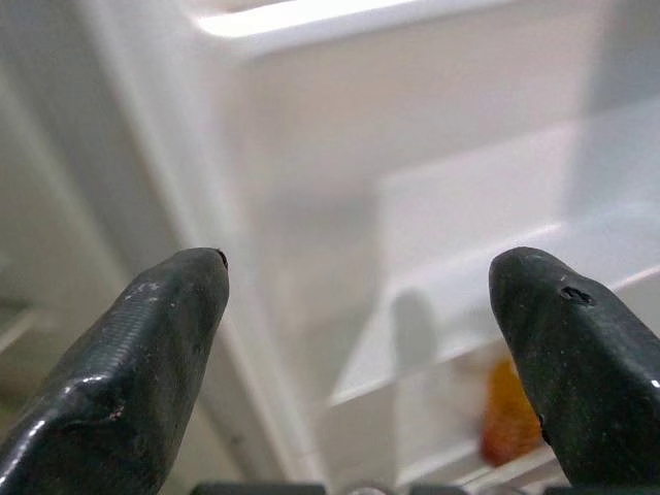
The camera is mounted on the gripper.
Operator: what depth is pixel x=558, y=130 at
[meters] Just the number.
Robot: 0.261
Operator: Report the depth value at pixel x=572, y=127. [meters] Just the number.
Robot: 0.263
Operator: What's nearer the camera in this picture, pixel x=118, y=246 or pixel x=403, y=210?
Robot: pixel x=118, y=246
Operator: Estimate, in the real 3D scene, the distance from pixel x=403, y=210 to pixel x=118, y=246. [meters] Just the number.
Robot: 0.164
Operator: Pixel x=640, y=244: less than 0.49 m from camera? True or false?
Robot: true
